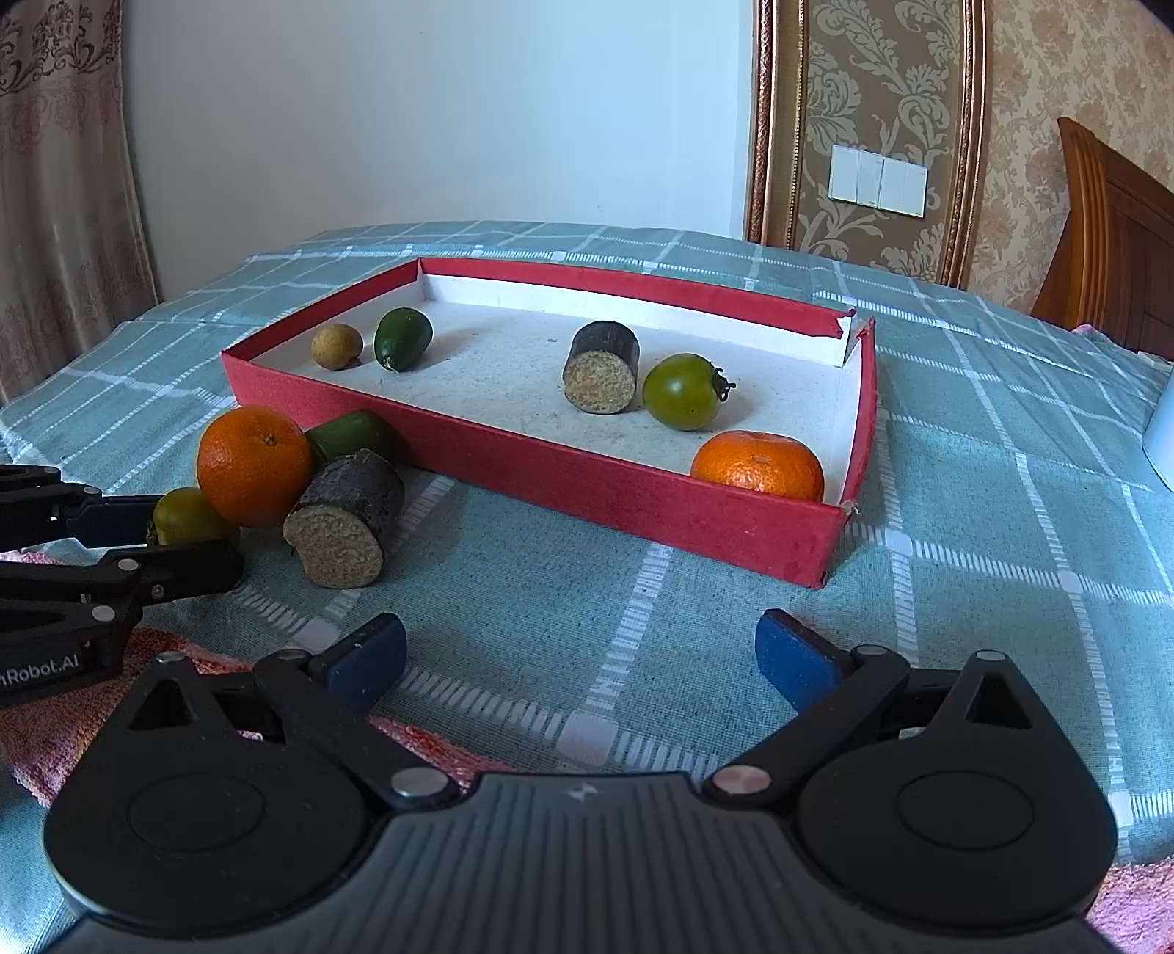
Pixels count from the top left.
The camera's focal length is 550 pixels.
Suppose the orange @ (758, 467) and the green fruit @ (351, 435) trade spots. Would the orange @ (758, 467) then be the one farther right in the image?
no
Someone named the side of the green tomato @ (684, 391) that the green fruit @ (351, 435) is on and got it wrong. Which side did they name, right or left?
right
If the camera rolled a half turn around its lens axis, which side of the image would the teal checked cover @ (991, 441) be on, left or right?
left
